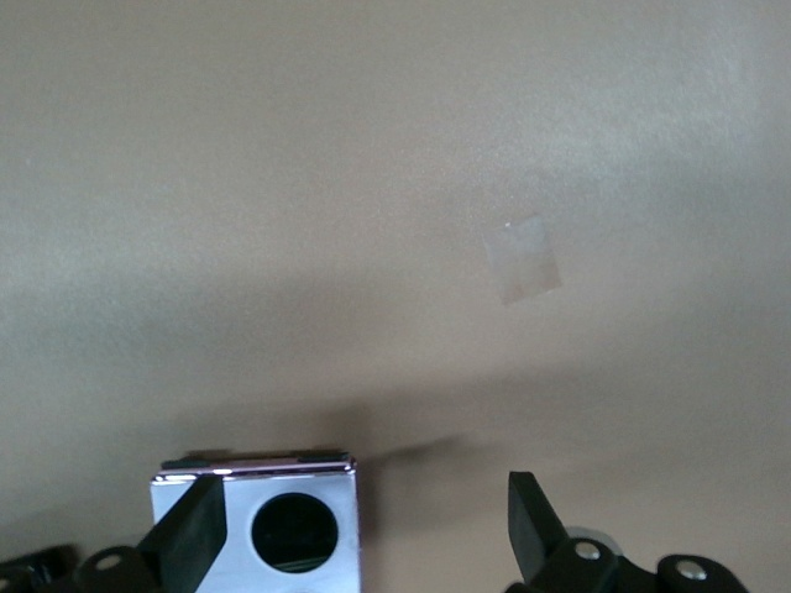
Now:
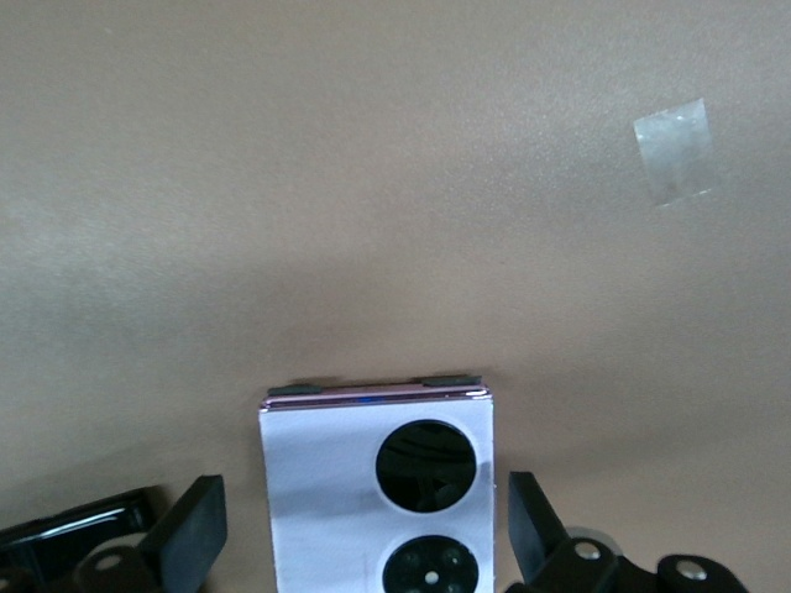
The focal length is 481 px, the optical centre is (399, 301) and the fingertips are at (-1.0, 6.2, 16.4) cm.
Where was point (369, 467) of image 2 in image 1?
[246, 534]
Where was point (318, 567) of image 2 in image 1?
out of view
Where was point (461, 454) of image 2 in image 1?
[324, 523]
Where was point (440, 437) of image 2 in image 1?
[305, 510]
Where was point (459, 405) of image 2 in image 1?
[323, 480]
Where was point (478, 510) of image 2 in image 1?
[343, 572]
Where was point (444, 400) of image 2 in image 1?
[310, 475]
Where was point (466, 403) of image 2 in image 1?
[329, 478]
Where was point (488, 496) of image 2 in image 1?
[352, 558]
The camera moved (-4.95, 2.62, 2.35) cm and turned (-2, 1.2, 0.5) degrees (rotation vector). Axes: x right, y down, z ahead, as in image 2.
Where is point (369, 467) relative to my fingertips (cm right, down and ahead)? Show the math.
Same point in image 1: (246, 534)
Lens distortion: small
With the camera's turn undone = (246, 534) rotated by (2, -1.2, -0.5) degrees = (239, 516)
Shift in x = 239 - 369 = -130 px
Pixels from centre = 239 - 399 = -160 px
Depth = (focal length × move right - pixels from centre × move ahead) / shift = (481 × (-4.95) - (-160) × 2.35) / (-130) = (-2380.95 - (-376)) / (-130) = -2004.95 / (-130) = 15.4 cm
Right of the camera = (x - centre x) × depth / focal length = (369 - 399) × 15.4 / 481 = -1.0 cm
Down from the camera = (y - centre y) × depth / focal length = (467 - 301) × 15.4 / 481 = 5.3 cm
Offset = (right, down, depth) - fingertips = (-1.0, 5.3, 15.4) - (-1.0, 6.2, 16.4) = (0.0, -0.9, -1.0) cm
Between the fingers? yes
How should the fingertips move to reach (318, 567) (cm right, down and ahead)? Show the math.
Same point in image 1: out of view, so can't triangulate
Estimated depth ≈ 15.8 cm
Right of the camera = (x - centre x) × depth / focal length = (318 - 399) × 15.8 / 481 = -2.7 cm
Down from the camera = (y - centre y) × depth / focal length = (567 - 301) × 15.8 / 481 = 8.7 cm
Offset = (right, down, depth) - fingertips = (-2.7, 8.7, 15.8) - (-1.0, 6.2, 16.4) = (-1.7, 2.5, -0.6) cm
Between the fingers? no
